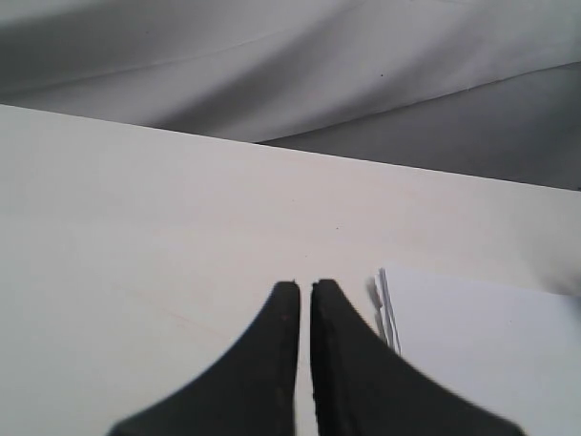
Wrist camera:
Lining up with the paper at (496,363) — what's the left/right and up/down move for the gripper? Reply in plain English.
I'd say 15.5 cm right and 18.2 cm down.
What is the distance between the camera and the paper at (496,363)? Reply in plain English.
Estimated at 38.6 cm.
